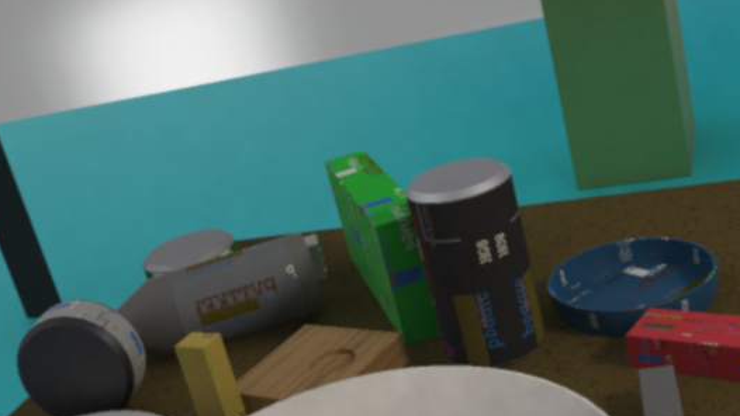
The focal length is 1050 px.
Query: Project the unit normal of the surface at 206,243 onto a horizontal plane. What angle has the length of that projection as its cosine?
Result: roughly 90 deg
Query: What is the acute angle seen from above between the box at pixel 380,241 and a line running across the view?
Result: roughly 77 deg
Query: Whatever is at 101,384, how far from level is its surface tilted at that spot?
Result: roughly 90 deg
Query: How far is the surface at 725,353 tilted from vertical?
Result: roughly 1 deg
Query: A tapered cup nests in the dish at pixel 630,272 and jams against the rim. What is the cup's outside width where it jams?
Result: roughly 0.104 m
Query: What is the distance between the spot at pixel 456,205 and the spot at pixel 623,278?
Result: roughly 0.174 m
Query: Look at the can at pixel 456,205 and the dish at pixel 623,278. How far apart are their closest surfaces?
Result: roughly 0.012 m
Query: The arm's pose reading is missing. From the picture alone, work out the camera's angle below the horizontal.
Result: roughly 19 deg
